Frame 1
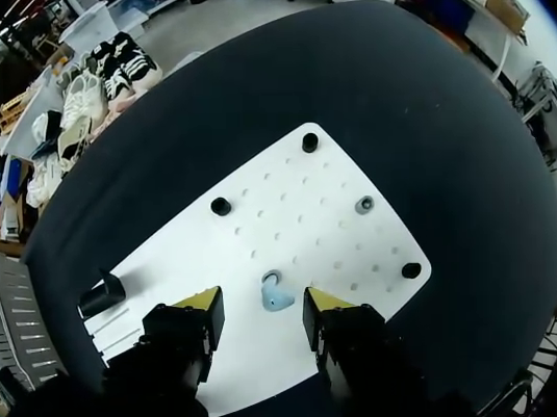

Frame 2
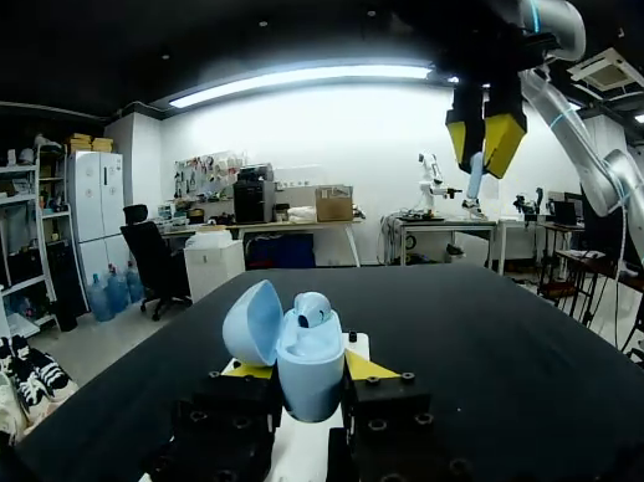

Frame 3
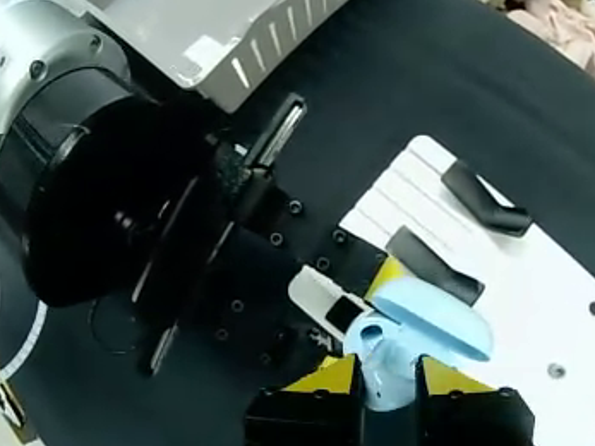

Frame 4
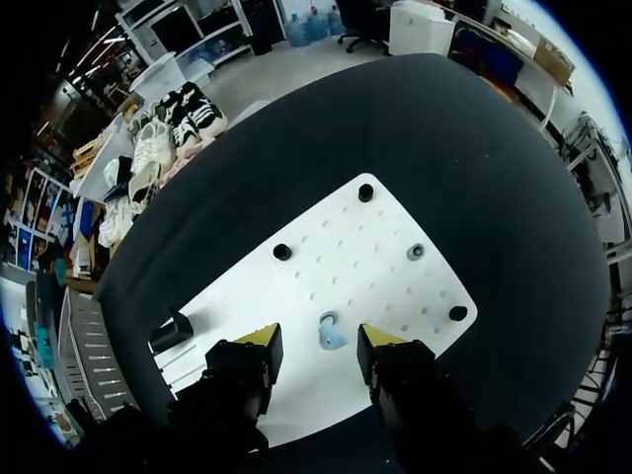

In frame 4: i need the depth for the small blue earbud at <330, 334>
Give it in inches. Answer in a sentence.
The camera is 4.4 in from the small blue earbud at <330, 334>.
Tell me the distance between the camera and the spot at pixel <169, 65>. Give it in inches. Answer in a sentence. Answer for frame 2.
I'd estimate 98.5 in.
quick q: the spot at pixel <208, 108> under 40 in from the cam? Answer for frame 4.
yes
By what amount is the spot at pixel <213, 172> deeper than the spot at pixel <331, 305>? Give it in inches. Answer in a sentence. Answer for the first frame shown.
The spot at pixel <213, 172> is farther by 3.2 in.
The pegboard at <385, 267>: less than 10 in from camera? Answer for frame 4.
yes
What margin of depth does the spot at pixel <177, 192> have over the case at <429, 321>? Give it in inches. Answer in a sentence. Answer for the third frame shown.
That's about 0.9 in.
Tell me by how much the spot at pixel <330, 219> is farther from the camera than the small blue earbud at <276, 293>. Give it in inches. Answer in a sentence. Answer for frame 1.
The spot at pixel <330, 219> is 1.6 in farther back.
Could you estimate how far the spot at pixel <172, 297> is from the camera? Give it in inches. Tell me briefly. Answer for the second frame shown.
Approximately 90.4 in.
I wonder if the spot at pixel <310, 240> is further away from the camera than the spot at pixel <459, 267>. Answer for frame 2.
yes
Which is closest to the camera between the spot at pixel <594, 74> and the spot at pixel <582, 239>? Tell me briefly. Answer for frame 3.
Going with the spot at pixel <582, 239>.
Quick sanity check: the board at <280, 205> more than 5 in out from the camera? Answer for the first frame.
yes
